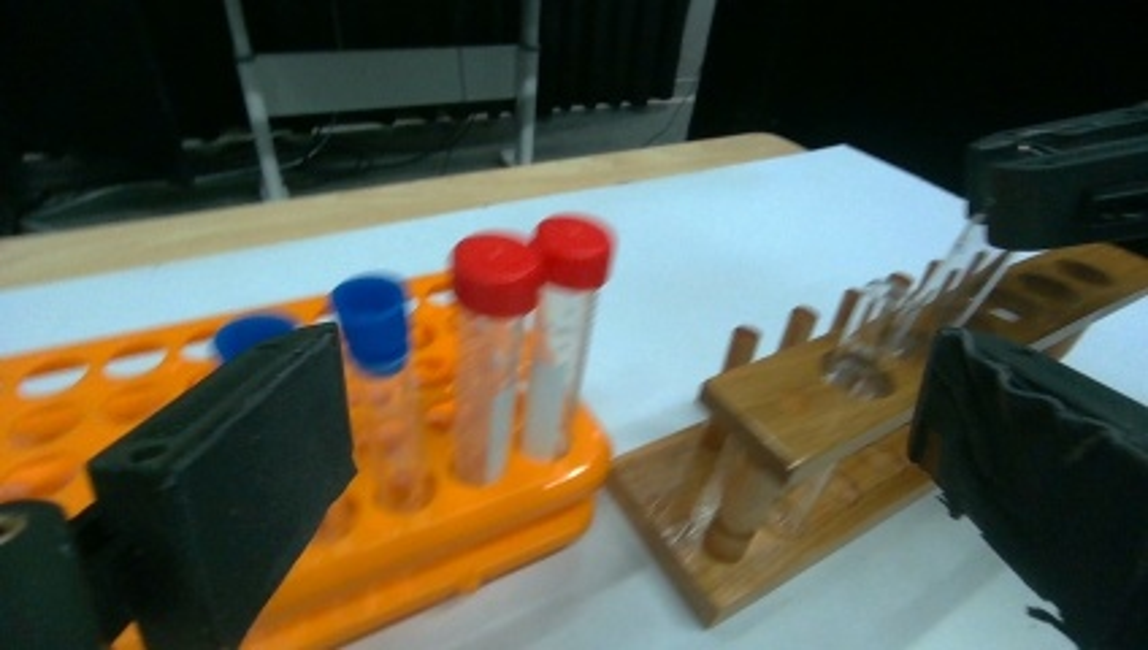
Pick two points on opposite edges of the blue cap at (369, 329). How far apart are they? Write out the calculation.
Physical size ≈ 2.1 cm
Opposite edges: (369, 277), (369, 372)
Apparent size = 372 − 277 = 95 px
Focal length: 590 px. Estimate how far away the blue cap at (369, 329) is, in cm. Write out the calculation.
Depth = focal length × physical size ÷ apparent size = 590 × 2.1 ÷ 95 = 13.0 cm
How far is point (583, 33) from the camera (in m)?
2.212
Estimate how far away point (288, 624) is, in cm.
15.7
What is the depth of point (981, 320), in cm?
20.6
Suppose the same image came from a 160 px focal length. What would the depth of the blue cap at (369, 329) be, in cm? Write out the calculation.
Depth = focal length × physical size ÷ apparent size = 160 × 2.1 ÷ 95 = 3.5 cm
